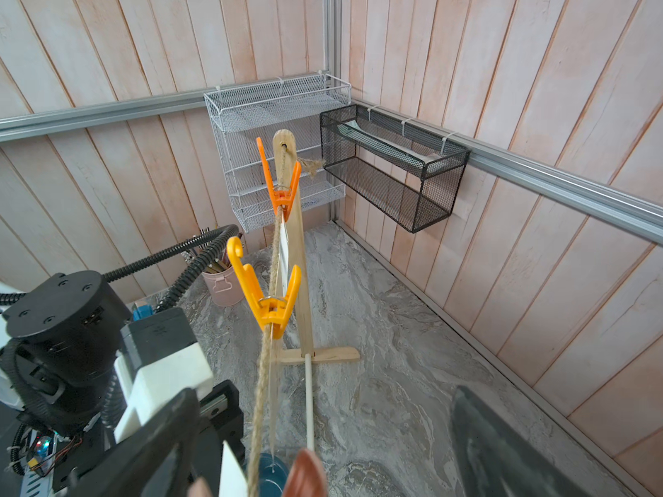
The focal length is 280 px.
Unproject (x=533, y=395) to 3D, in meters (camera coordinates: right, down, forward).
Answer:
(0.397, 0.269, 0.557)

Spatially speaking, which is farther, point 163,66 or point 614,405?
point 163,66

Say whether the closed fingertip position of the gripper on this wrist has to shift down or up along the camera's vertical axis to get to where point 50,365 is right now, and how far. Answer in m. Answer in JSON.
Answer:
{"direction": "down", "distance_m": 0.030}

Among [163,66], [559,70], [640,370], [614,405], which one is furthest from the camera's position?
[163,66]

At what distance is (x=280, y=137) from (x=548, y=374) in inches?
25.01

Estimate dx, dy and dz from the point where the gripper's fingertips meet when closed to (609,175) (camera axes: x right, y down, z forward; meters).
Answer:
(0.381, -0.142, 0.290)

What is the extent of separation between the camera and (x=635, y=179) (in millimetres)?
368

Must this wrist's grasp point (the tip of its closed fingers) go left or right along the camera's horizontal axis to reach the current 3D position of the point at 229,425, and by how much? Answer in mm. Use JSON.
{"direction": "left", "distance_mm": 72}

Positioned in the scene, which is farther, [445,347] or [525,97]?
[445,347]

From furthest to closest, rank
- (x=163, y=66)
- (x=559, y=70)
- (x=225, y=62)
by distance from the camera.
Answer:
(x=225, y=62)
(x=163, y=66)
(x=559, y=70)

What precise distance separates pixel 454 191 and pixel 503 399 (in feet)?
1.28

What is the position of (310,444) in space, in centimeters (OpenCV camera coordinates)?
(-3.7, 32.1, 49.2)

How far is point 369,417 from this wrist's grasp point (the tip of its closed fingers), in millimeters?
509

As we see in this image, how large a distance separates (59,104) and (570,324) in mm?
991

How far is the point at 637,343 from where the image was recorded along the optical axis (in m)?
0.42

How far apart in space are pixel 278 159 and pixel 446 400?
0.53 m

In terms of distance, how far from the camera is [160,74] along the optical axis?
1.844 feet

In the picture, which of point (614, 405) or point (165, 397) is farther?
point (614, 405)

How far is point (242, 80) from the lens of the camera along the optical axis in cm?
64.7

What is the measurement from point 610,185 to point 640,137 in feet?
0.20

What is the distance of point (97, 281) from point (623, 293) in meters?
0.64

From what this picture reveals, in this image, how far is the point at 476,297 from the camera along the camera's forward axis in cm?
62.8

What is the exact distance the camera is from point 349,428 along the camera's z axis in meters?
0.52

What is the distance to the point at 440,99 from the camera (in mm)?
546

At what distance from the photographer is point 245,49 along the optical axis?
2.035ft

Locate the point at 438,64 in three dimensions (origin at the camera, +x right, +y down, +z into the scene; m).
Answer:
(0.201, -0.325, 0.524)

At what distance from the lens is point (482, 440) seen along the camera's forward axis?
7.8 cm
